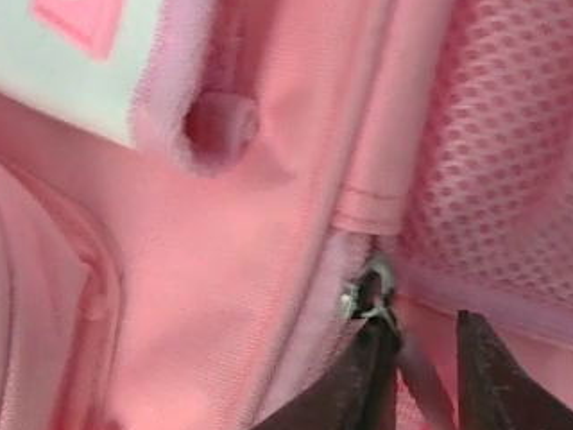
### What's the depth to the spot at pixel <196, 335>? In cm, please.
14.8 cm

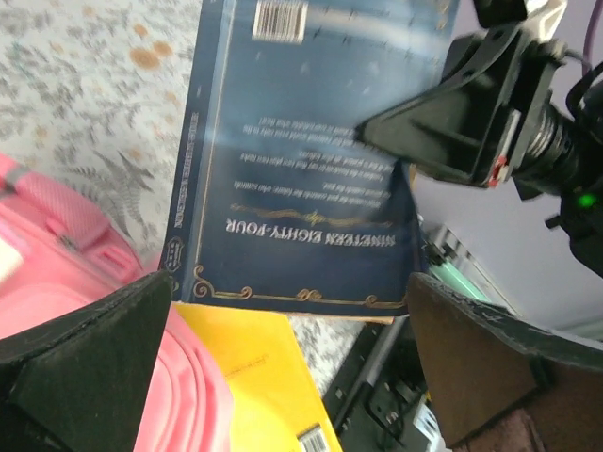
### What's the depth to the spot at pixel <233, 324>? In cm, please.
43.0 cm

